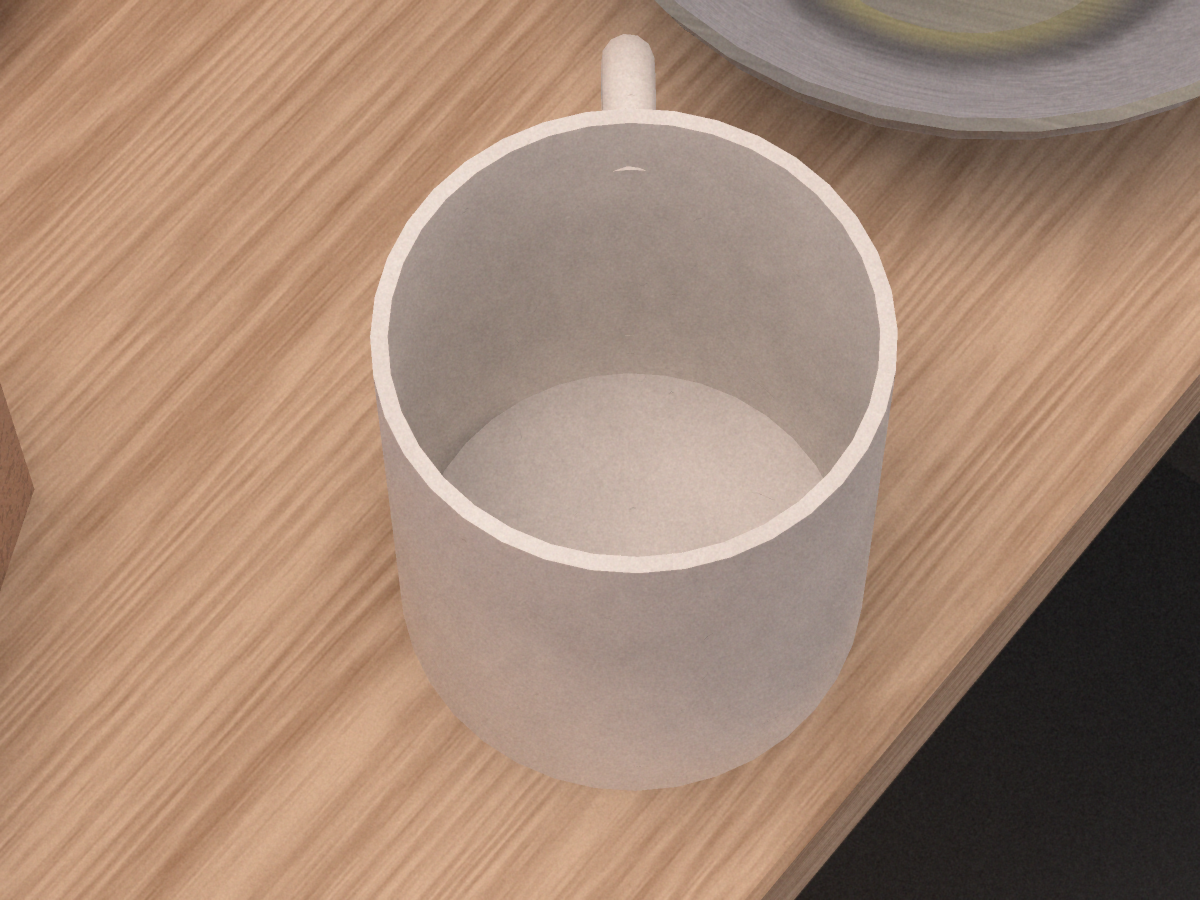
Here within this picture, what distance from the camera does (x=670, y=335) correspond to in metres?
0.726

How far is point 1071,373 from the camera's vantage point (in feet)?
2.447

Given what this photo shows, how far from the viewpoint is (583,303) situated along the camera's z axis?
2.341ft

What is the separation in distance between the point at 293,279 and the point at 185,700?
0.310 feet

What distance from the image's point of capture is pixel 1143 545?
173.6 cm

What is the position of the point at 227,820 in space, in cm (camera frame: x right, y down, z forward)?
(-7.1, 7.0, 70.4)

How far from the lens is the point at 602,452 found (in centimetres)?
73.4

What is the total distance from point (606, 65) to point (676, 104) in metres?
0.095

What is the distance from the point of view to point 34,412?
2.437ft

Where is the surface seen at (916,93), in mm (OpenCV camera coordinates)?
(65, -73, 761)

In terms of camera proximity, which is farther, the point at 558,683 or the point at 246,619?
the point at 246,619

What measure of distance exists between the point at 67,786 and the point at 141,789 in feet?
0.046

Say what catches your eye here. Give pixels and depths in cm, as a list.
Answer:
- mug (634, 419): 73.7 cm

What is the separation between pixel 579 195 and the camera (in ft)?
2.221

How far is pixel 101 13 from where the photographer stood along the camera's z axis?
0.785 meters

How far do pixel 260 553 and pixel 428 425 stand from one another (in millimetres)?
48

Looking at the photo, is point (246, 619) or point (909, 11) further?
point (909, 11)
